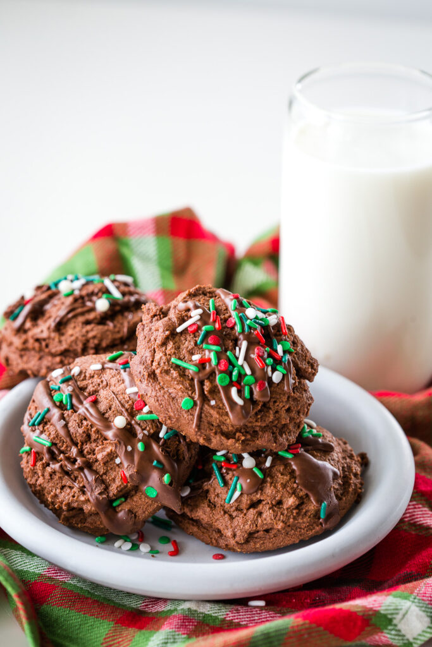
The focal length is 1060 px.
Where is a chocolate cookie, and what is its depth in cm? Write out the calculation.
Location: (272, 493)
Opposite edges: (174, 520), (365, 462)
Size in the image = sqrt((365 - 174)^2 + (520 - 462)^2) = 200 px
Physical size ≈ 6.2 cm
Distance = focal length * physical size / size in the image = 1060 * 6.2 / 200 = 32.9 cm
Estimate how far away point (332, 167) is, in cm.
40.2
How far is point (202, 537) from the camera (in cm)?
33.7
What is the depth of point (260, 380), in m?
0.312
